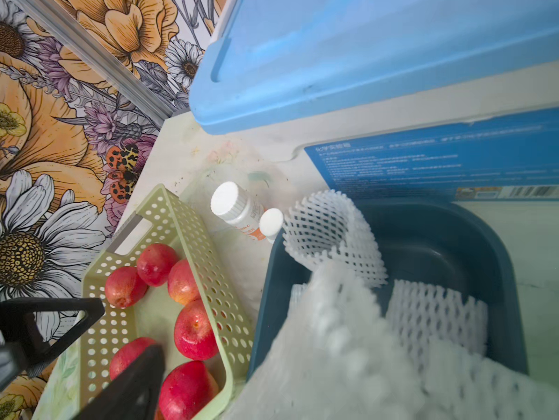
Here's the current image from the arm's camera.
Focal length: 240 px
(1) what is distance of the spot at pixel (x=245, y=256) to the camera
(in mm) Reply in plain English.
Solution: The spot at pixel (x=245, y=256) lies at roughly 321 mm from the camera.
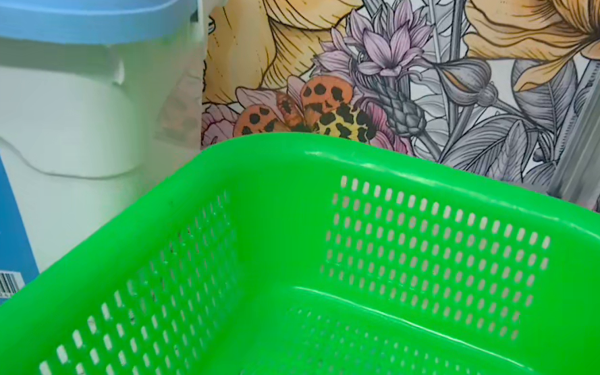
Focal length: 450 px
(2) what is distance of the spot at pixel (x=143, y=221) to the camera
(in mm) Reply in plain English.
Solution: The spot at pixel (x=143, y=221) lies at roughly 207 mm from the camera.
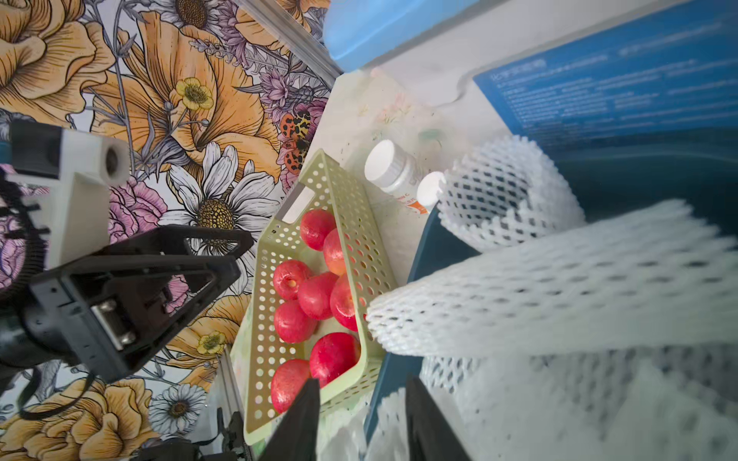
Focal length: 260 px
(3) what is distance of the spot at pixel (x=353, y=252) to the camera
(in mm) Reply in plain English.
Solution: The spot at pixel (x=353, y=252) lies at roughly 258 mm from the camera.
